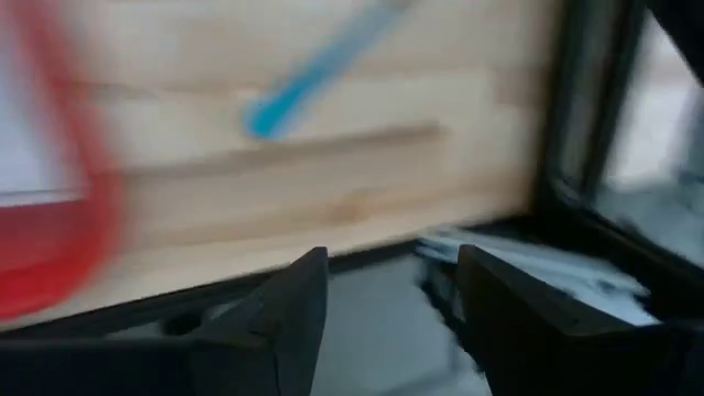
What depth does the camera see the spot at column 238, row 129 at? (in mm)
221 mm
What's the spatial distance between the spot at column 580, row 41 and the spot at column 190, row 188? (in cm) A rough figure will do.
29 cm
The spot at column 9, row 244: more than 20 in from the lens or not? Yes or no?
no
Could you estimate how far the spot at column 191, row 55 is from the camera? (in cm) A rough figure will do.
20 cm
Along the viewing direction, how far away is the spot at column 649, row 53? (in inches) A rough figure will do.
11 in
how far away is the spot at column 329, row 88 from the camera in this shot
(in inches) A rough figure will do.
9 in
